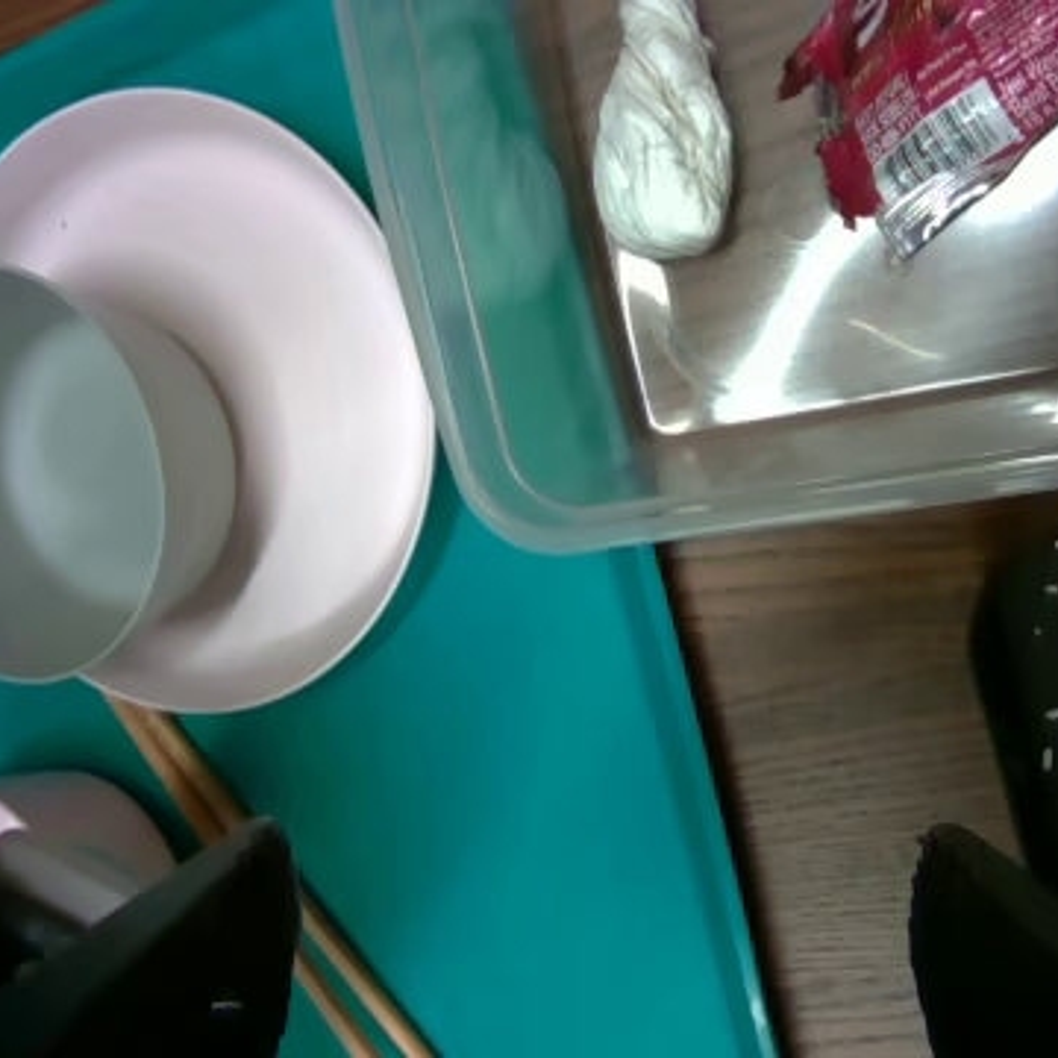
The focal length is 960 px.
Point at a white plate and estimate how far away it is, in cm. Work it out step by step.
Position in the image: (154, 201)
Endpoints: (107, 96), (313, 677)
Size in pixels = √((313 − 107)² + (677 − 96)²) = 616 px
Actual size ≈ 18.4 cm
Distance = focal length × actual size / size in pixels = 960 × 18.4 / 616 = 28.7 cm
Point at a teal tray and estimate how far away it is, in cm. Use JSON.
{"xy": [480, 777], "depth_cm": 29.8}
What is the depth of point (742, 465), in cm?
25.7
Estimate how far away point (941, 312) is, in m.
0.241
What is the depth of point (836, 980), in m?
0.279
